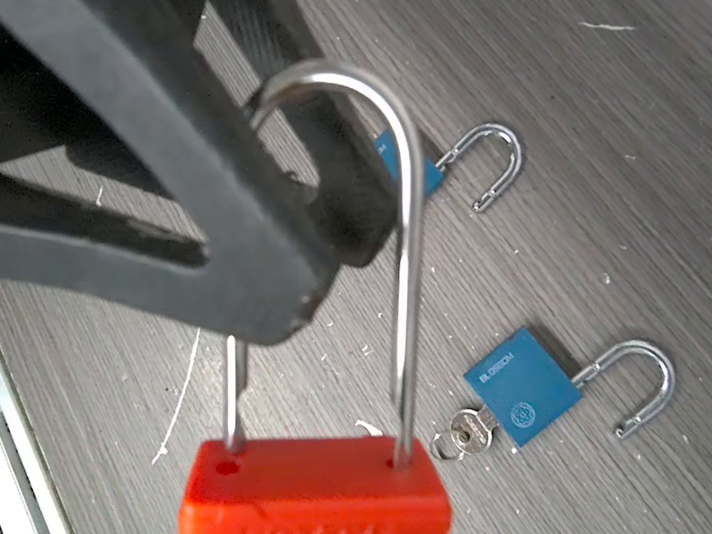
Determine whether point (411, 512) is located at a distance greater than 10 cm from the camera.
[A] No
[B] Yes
[A] No

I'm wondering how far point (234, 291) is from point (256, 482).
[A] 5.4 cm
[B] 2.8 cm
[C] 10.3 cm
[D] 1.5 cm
[B] 2.8 cm

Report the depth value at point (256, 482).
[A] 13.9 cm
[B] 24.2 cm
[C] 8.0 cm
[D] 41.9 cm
[C] 8.0 cm

